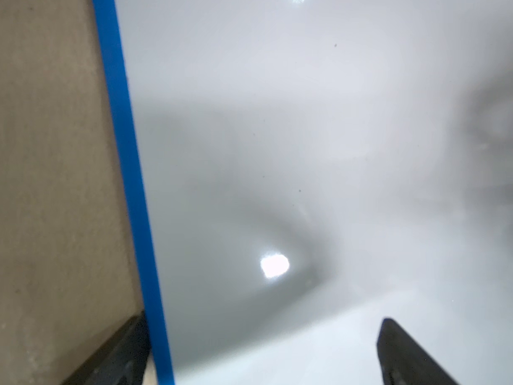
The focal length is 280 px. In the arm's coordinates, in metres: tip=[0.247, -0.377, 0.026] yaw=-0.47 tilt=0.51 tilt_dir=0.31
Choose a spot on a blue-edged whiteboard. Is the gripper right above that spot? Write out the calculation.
Blue-edged whiteboard: at (330, 69)
Where the gripper would land: (252, 310)
Offset right in the picture ≈ 0.027 m
Offset up in the picture ≈ 0.083 m
Picture right, in the arm's axes = (cos(yaw), sin(yaw)) = (cos(-0.47), sin(-0.47)) = (0.892, -0.453)
Picture up, in the arm's axes = (-sin(yaw), cos(yaw)) = (0.453, 0.892)
Move = offset right × picture right + offset up × picture up = 0.027 × (0.892, -0.453) + 0.083 × (0.453, 0.892) = (0.062, 0.062) m
New position = tip + move = (0.247, -0.377) + (0.062, 0.062) = (0.309, -0.315) m
Length of the move = √(0.062² + 0.062²) = 0.088 m
Lined up (within 0.02 m)? 0.088 ≥ 0.02, so no
